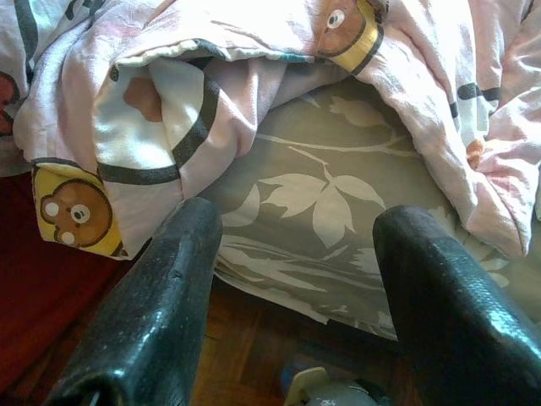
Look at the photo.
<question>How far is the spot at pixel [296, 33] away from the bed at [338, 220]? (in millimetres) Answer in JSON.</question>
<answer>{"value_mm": 133}</answer>
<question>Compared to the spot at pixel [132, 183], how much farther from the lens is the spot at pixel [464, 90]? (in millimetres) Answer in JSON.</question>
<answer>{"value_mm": 45}</answer>
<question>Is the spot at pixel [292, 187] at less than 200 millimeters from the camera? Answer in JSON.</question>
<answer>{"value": false}</answer>
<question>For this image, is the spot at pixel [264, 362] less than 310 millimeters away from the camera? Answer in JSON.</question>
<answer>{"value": false}</answer>
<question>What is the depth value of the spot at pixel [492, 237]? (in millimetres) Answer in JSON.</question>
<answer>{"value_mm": 228}</answer>
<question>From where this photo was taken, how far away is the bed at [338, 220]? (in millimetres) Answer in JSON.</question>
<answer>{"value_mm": 255}</answer>
